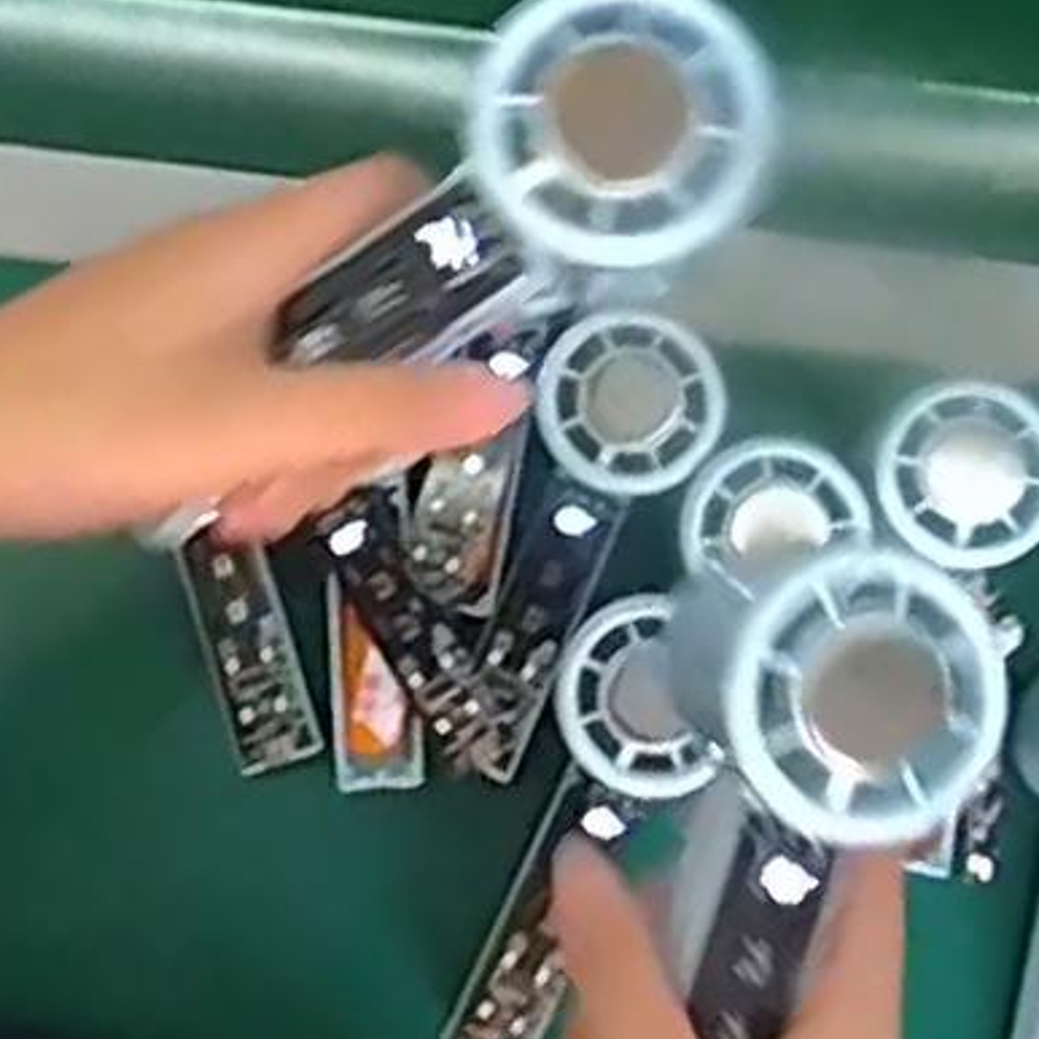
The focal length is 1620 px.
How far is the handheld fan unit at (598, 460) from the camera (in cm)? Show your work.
Edges: (720, 372), (476, 772)
Real size ≈ 14.7 cm
Size in the image = √((720 − 476)² + (772 − 372)²) = 469 px
Depth = focal length × real size ÷ size in the image = 1620 × 14.7 ÷ 469 = 50.8 cm
